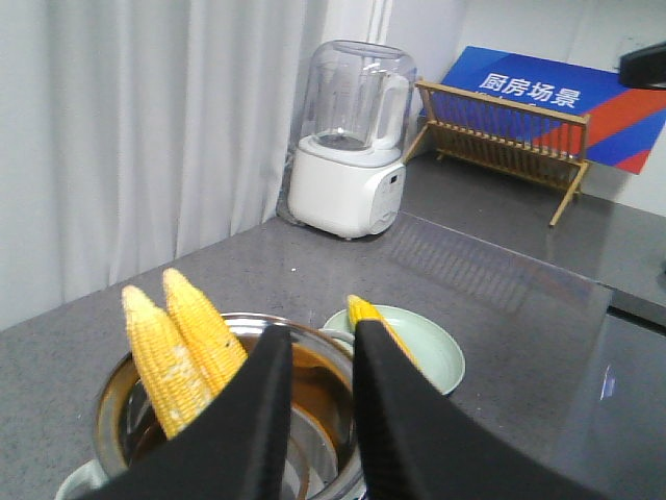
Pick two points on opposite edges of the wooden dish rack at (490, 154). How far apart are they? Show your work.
Physical span ~ 45.5 cm
Edges: (416, 139), (584, 173)
Span in pixels = sqrt((584 - 416)**2 + (173 - 139)**2) = 171 px
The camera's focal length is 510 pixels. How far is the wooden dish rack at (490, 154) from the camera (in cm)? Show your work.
Depth = focal length * physical span / span in pixels = 510 * 45.5 / 171 = 135.7 cm
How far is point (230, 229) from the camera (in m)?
1.004
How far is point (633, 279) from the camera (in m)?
1.067
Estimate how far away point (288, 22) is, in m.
0.914
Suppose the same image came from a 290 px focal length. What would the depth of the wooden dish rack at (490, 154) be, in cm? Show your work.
Depth = focal length * physical span / span in pixels = 290 * 45.5 / 171 = 77.2 cm
